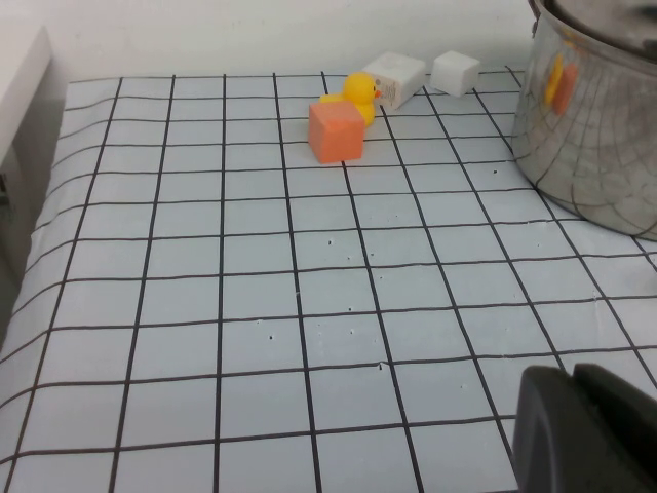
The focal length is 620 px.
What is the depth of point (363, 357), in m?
0.354
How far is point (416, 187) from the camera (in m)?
0.486
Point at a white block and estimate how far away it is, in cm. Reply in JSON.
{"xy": [400, 74], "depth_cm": 57.6}
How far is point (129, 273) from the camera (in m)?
0.402
